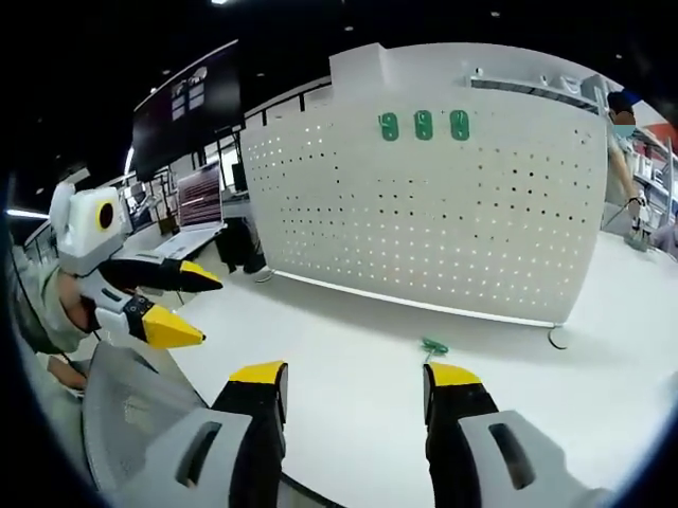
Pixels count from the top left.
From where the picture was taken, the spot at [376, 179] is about 0.335m away.
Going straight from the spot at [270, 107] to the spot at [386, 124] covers 4.742m.
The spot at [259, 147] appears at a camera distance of 0.420m.
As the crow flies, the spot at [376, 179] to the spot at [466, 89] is 0.201m.
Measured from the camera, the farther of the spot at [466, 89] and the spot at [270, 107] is the spot at [270, 107].
